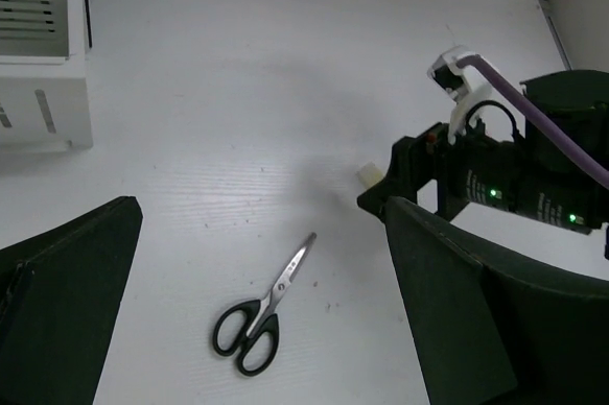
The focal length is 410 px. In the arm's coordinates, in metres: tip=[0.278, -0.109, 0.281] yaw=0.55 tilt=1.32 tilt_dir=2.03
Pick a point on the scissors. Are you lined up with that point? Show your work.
Scissors: pixel (261, 322)
Spot straight below the gripper: (173, 287)
Gap right in the picture: about 0.086 m
Gap up in the picture: about -0.029 m
Picture right, in the arm's axes = (cos(yaw), sin(yaw)) = (cos(0.55), sin(0.55)) = (0.853, 0.523)
Picture up, in the arm's axes = (-sin(yaw), cos(yaw)) = (-0.523, 0.853)
Move = gap right * picture right + gap up * picture up = 0.086 * (0.853, 0.523) + (-0.029) * (-0.523, 0.853) = (0.089, 0.020) m
Target = tip + move = (0.278, -0.109) + (0.089, 0.020) = (0.367, -0.089) m
Distance to move = sqrt(0.089^2 + 0.020^2) = 0.091 m
Lined up (within 0.02 m)? 0.091 >= 0.02, so no
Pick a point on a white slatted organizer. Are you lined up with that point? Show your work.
White slatted organizer: pixel (14, 78)
Spot straight below the gripper: (173, 287)
Gap right in the picture: about -0.133 m
Gap up in the picture: about 0.117 m
Picture right, in the arm's axes = (cos(yaw), sin(yaw)) = (cos(0.55), sin(0.55)) = (0.853, 0.523)
Picture up, in the arm's axes = (-sin(yaw), cos(yaw)) = (-0.523, 0.853)
Move = gap right * picture right + gap up * picture up = -0.133 * (0.853, 0.523) + 0.117 * (-0.523, 0.853) = (-0.175, 0.030) m
Target = tip + move = (0.278, -0.109) + (-0.175, 0.030) = (0.103, -0.079) m
Distance to move = sqrt((-0.175)^2 + 0.030^2) = 0.178 m
Lined up (within 0.02 m)? 0.178 >= 0.02, so no
